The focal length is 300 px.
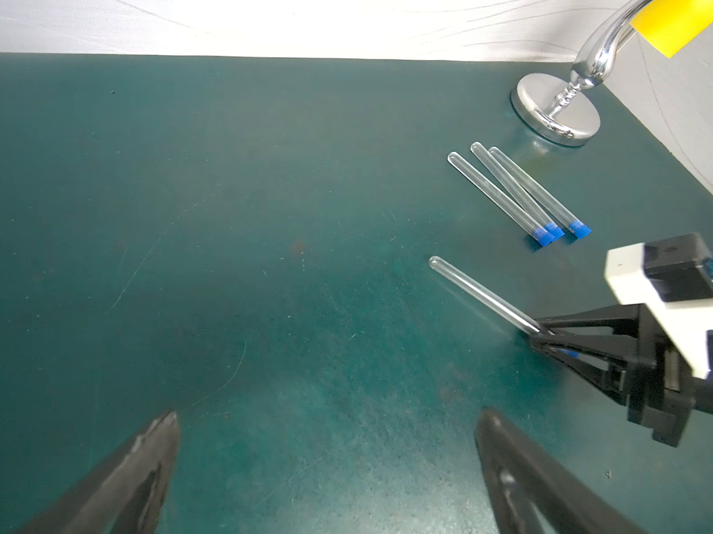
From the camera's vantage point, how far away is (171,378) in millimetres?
223

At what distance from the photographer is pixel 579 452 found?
298mm

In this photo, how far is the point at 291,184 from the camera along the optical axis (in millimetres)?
336

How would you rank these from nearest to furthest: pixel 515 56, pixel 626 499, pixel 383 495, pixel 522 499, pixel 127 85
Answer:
pixel 522 499 < pixel 383 495 < pixel 626 499 < pixel 127 85 < pixel 515 56

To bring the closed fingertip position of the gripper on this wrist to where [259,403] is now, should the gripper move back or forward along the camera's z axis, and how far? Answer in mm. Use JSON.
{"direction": "forward", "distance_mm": 138}

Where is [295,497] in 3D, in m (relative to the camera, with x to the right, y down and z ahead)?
(-0.045, 0.155, 0.218)

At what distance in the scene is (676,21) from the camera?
436 millimetres

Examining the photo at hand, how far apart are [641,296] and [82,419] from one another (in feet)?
1.322

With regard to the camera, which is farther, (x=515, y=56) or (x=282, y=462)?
(x=515, y=56)

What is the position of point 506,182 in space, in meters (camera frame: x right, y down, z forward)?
(0.204, -0.110, 0.435)

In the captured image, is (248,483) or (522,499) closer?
(522,499)

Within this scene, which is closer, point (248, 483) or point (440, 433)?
point (248, 483)

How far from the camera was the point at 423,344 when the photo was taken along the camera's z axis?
29.8cm

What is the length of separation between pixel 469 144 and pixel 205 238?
0.388m

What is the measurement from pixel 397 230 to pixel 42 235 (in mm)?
343

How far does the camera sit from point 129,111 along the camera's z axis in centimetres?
31.5

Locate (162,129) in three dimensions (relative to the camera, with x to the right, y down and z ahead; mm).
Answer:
(-223, -148, 317)

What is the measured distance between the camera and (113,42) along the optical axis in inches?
13.05

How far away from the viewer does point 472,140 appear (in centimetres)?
46.3

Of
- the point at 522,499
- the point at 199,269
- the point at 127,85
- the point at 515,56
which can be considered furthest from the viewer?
the point at 515,56

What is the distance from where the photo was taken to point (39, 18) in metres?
0.287

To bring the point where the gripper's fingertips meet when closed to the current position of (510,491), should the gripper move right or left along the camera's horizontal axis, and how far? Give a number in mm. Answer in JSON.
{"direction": "right", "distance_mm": 52}

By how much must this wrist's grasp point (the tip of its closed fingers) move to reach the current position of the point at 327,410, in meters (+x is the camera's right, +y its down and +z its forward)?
(-0.015, 0.062, 0.152)

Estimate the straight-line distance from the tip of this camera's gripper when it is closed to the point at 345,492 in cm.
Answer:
17.2

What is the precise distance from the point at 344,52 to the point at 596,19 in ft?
1.713

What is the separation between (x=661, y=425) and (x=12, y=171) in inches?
23.39

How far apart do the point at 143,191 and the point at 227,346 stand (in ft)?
0.577
